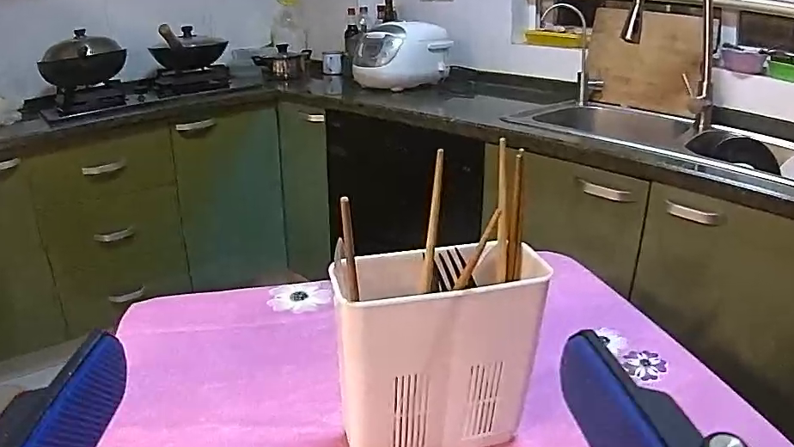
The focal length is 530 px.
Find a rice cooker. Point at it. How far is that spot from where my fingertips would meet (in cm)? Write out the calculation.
Where the fingertips would meet: pixel (341, 328), depth ≈ 13.1 cm
Rice cooker: pixel (401, 55), depth ≈ 155.9 cm
Ahead = object depth − fingertip depth = 155.9 − 13.1 = 142.8 cm
Right of the fingertips ≈ 17.9 cm
Down from the fingertips ≈ -44.2 cm
Distance = √(ahead² + right² + down²) = √(142.8² + 17.9² + (-44.2)²) = 150.6 cm
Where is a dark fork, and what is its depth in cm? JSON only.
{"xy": [447, 270], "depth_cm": 35.6}
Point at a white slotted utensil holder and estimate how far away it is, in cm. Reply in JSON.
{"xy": [440, 358], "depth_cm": 33.0}
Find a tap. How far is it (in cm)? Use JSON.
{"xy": [707, 42], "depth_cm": 102.5}
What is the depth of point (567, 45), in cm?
150.7
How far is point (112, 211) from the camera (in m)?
1.549
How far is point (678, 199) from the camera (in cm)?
81.5
